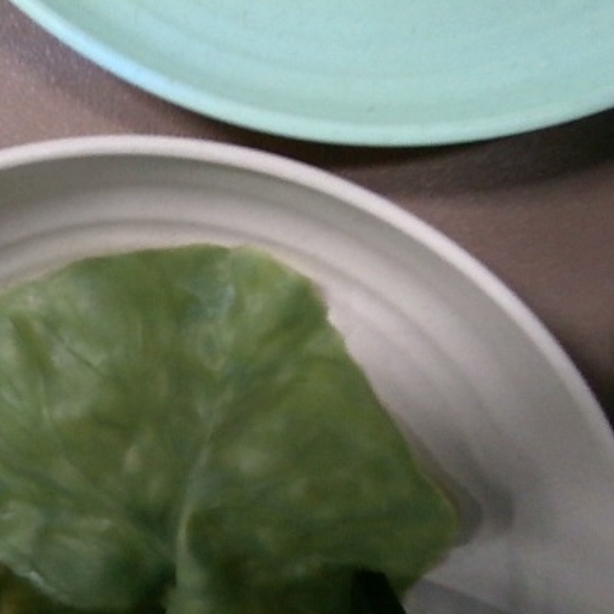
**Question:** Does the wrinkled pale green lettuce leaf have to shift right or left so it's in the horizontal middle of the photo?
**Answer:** right

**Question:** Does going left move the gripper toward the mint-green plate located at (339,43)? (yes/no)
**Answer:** no

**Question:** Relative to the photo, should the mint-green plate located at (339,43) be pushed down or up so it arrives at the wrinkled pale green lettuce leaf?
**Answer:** down

